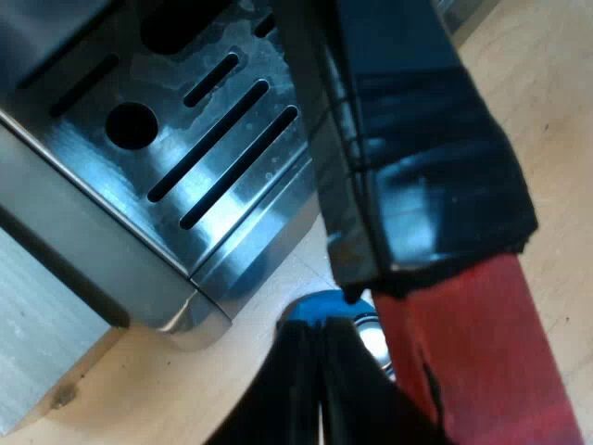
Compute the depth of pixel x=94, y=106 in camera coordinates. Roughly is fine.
21 centimetres

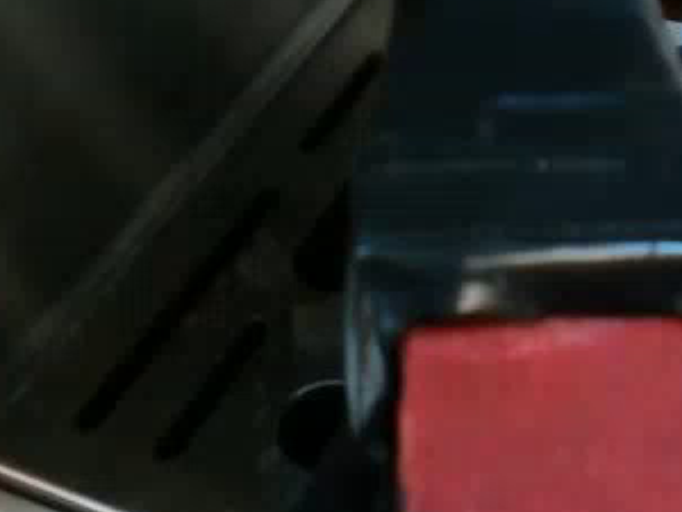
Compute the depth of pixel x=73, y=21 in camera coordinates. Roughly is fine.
25 centimetres

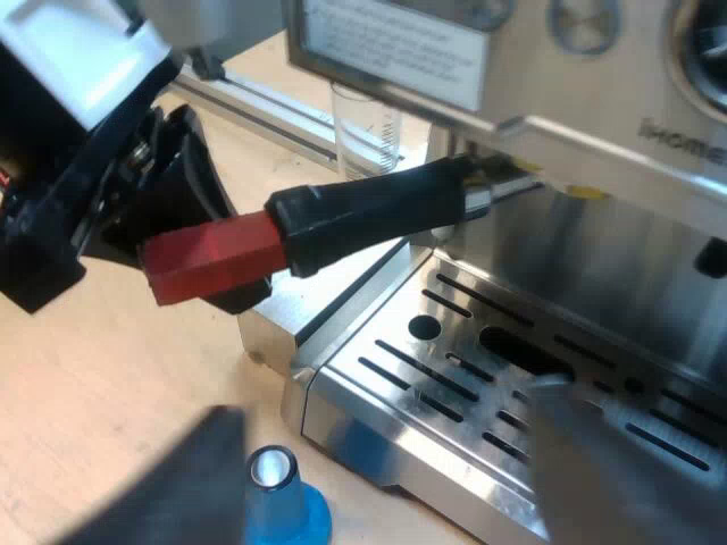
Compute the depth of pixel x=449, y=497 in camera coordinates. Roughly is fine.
34 centimetres

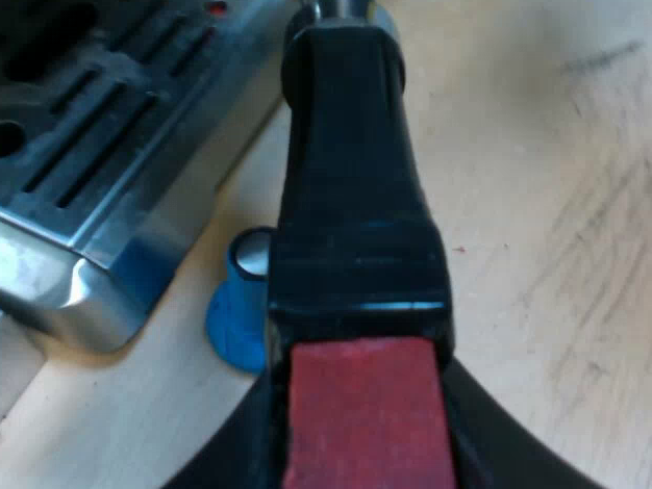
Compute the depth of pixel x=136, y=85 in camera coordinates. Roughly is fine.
28 centimetres

